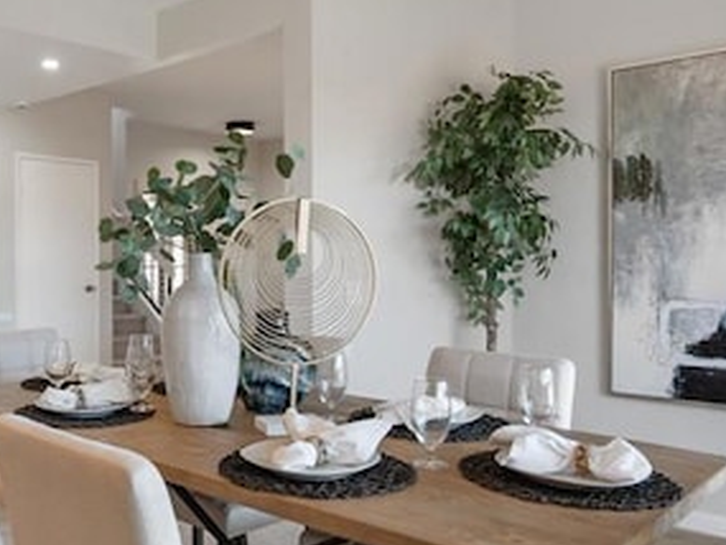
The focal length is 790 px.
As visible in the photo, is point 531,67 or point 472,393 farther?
point 531,67

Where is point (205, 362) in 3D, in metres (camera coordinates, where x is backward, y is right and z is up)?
(-1.75, -0.36, -0.20)

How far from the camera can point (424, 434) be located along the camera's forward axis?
1.53m

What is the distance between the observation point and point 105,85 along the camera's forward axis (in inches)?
206

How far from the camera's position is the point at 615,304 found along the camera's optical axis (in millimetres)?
3745

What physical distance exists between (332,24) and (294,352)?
229cm

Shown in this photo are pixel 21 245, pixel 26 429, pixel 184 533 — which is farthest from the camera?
pixel 21 245

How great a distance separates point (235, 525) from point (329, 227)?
86 centimetres

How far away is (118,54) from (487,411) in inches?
121

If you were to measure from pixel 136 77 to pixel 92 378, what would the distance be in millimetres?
3522

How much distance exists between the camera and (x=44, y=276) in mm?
5723

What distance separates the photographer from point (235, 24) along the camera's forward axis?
160 inches

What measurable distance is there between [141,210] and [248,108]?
4919mm

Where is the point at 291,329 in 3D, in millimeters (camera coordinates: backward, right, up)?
(-1957, -182, -142)

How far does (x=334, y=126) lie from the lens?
371 cm

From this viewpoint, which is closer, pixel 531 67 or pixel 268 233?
pixel 268 233

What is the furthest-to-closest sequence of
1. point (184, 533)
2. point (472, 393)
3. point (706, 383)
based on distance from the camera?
point (706, 383) > point (184, 533) > point (472, 393)

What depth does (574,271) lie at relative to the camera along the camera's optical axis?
386cm

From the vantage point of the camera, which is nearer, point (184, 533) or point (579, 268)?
point (184, 533)

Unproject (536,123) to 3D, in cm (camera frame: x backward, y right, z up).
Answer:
(-379, 72, 66)

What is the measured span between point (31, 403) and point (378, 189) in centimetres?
220

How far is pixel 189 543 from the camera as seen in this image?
2811 millimetres

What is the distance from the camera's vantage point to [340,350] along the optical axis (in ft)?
5.92
